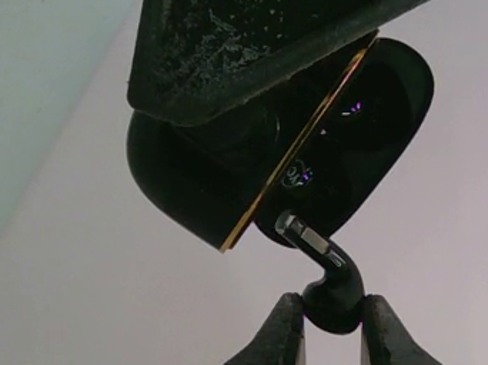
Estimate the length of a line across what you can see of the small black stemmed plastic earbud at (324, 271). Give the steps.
Real span ≈ 2.6 cm
Edges: (309, 227), (345, 332)
Apparent span = √((345 - 309)² + (332 - 227)²) = 111 px
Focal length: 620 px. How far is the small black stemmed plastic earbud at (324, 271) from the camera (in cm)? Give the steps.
Depth = focal length × real span / apparent span = 620 × 2.6 / 111 = 14.5 cm
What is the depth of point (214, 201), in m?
0.117
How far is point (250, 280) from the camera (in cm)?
71.5
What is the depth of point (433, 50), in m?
0.755
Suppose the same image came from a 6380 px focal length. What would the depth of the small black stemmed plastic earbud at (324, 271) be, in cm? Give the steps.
Depth = focal length × real span / apparent span = 6380 × 2.6 / 111 = 149.4 cm
